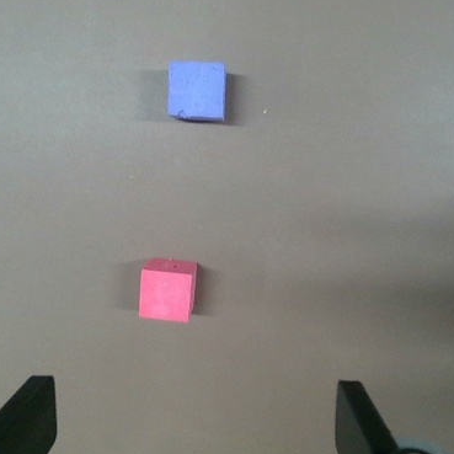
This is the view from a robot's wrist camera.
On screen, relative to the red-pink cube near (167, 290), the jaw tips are lower.
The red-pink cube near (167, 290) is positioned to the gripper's left.
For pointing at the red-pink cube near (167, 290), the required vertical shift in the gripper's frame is down.
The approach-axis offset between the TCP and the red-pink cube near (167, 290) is 39cm.
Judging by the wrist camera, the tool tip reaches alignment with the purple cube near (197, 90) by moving up.
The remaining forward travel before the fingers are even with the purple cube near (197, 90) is 37cm.
